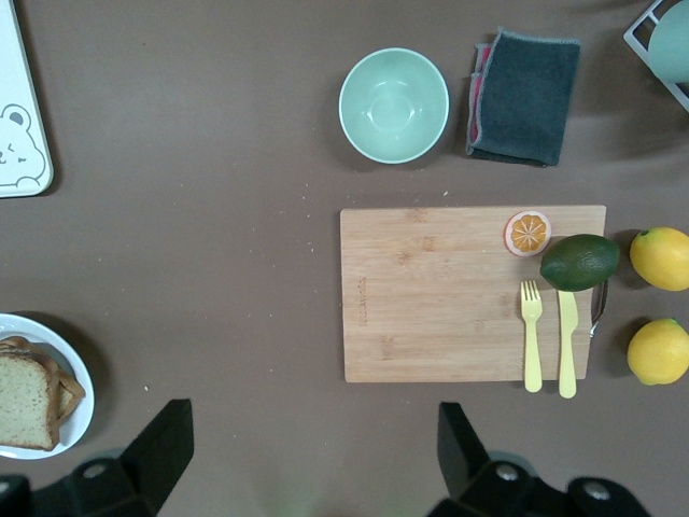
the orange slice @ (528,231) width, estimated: 55 mm
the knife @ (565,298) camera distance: 533 mm
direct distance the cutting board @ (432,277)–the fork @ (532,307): 133 mm
